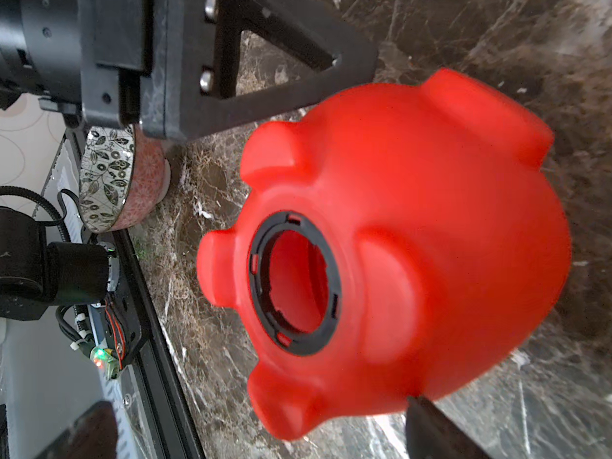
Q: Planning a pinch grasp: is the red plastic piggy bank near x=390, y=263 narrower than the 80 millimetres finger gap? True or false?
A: False.
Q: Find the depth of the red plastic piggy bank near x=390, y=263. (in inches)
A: 3.0 inches.
